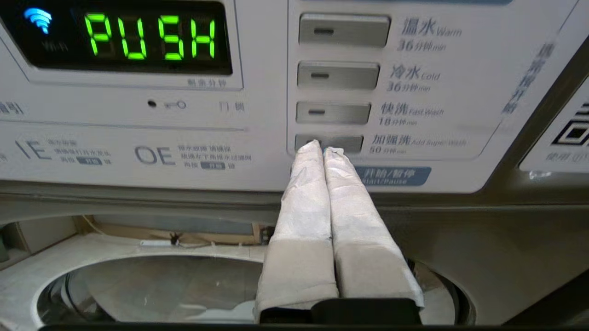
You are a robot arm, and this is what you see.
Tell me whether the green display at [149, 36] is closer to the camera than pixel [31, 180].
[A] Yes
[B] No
A
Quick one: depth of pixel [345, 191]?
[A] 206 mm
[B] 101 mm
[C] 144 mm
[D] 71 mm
B
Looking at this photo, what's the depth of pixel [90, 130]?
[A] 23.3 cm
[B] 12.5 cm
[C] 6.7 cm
B
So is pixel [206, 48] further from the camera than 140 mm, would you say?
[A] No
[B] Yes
A
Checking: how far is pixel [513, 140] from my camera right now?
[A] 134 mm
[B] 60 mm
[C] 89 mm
A
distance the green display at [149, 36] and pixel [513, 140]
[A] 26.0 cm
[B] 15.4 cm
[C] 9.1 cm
B
